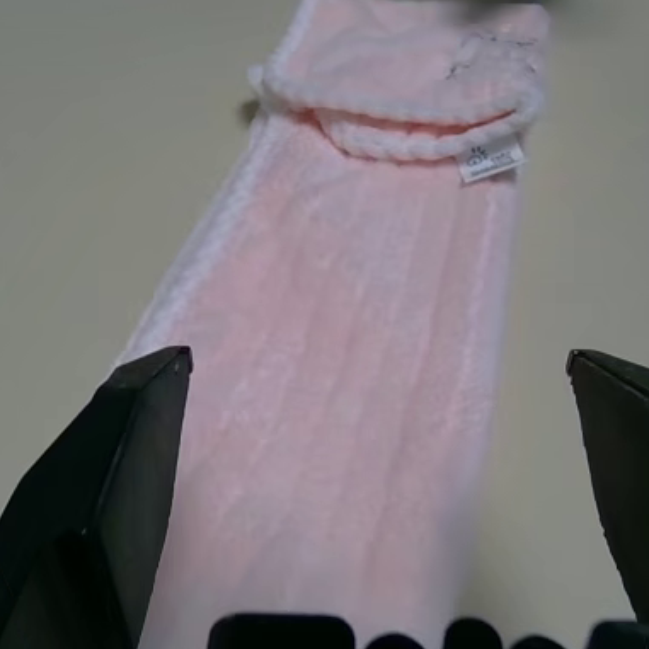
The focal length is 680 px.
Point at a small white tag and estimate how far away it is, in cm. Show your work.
Pixel: (493, 159)
Edges: (459, 169), (520, 149)
Apparent span = √((520 - 459)² + (169 - 149)²) = 64 px
Physical span ≈ 2.8 cm
Distance from the camera = focal length × physical span / apparent span = 680 × 2.8 / 64 = 29.7 cm
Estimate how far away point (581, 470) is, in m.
0.197
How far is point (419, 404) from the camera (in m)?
0.209
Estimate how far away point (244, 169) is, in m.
0.288
